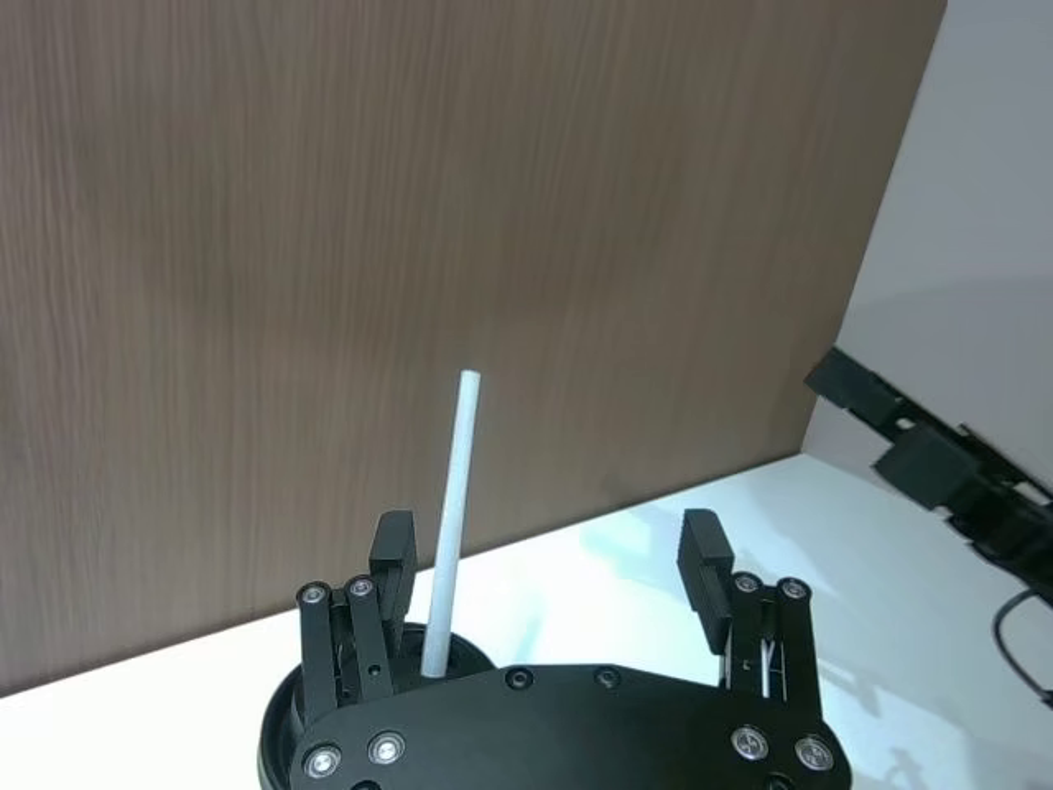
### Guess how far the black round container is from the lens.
Roughly 0.204m.

